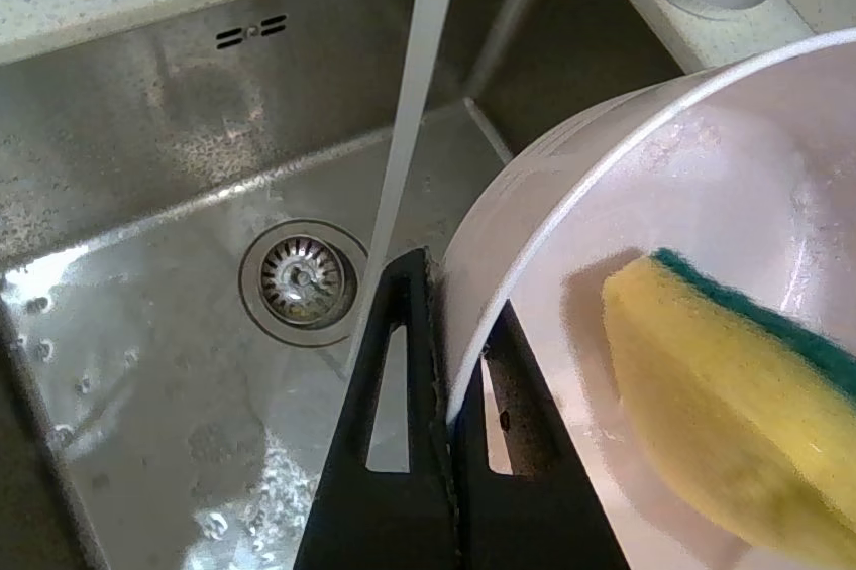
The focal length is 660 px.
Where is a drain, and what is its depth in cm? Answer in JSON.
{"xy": [305, 258], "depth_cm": 57.0}
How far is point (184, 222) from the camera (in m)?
0.559
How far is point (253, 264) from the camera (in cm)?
56.0
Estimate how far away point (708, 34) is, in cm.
43.0
